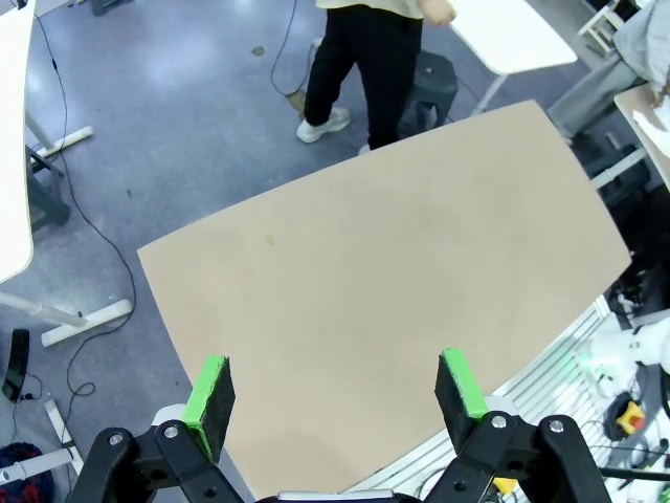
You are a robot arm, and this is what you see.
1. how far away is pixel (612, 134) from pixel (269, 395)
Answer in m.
3.20
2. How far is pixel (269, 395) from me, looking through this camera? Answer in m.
0.66
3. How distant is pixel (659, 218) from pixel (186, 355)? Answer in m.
2.35
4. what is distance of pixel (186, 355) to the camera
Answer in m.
0.66
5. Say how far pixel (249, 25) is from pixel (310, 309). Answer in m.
2.13
